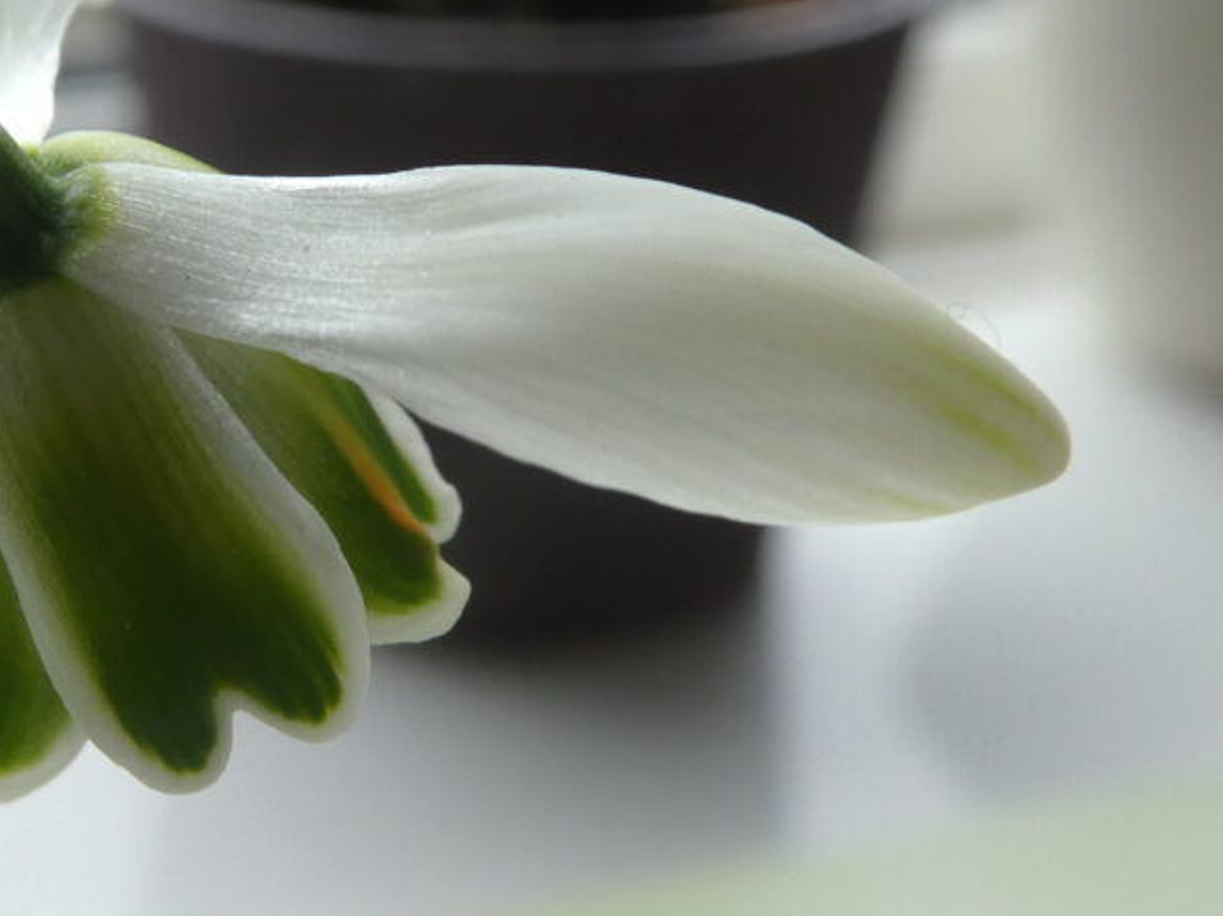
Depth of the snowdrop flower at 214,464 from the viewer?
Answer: It's 4.1 inches away.
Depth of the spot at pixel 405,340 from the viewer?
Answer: It's 3.9 inches away.
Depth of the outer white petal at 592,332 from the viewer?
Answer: It's 3.8 inches away.
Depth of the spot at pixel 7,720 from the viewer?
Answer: It's 4.4 inches away.
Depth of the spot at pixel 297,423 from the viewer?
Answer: It's 4.2 inches away.
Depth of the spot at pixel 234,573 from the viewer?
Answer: It's 4.2 inches away.
